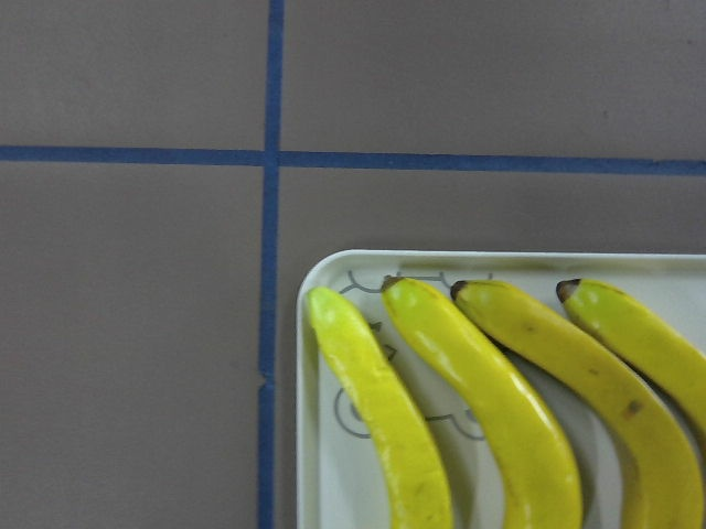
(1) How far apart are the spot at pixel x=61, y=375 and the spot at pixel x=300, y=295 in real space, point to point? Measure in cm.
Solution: 15.6 cm
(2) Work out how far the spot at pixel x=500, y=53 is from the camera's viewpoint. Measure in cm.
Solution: 32.0 cm
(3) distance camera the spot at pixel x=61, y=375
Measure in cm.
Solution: 31.2 cm
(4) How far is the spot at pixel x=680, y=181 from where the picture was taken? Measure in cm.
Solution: 30.9 cm
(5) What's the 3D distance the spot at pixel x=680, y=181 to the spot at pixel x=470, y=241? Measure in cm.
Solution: 13.2 cm
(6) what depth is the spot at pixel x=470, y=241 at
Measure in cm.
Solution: 31.1 cm
